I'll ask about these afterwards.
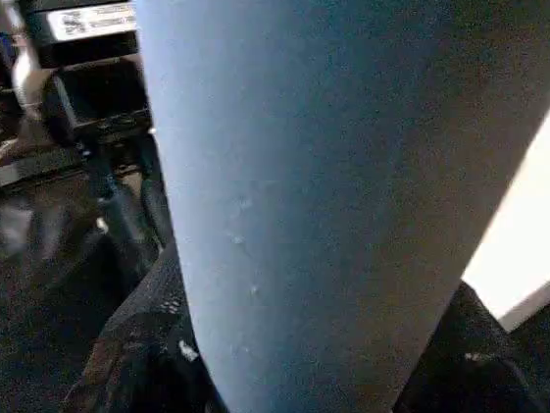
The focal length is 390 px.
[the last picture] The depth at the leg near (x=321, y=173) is 4.4cm.
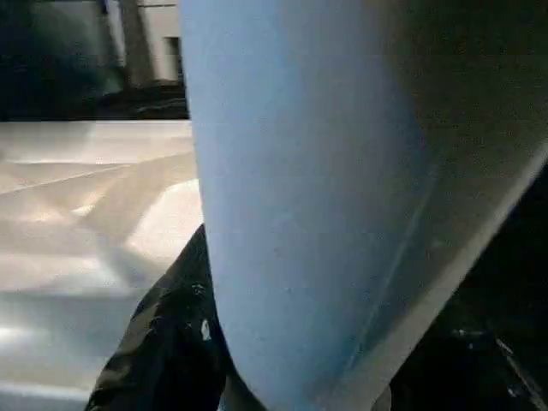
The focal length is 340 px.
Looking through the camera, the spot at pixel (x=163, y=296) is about 6.8cm away.
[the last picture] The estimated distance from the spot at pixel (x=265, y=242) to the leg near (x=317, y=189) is 1.3cm.
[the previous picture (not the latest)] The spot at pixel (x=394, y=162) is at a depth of 4.3cm.
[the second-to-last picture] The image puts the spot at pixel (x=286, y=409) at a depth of 6.5cm.
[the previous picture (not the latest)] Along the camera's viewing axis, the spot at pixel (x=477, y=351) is 6.4cm out.
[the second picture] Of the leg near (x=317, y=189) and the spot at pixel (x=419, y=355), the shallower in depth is the leg near (x=317, y=189).
